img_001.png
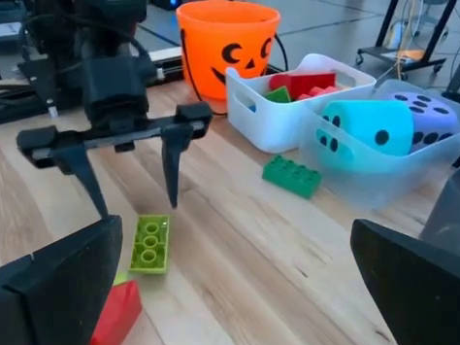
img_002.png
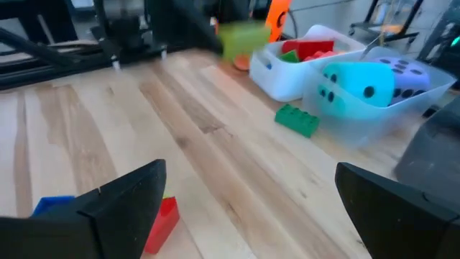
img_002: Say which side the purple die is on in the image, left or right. right
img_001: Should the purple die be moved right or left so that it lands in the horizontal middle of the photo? left
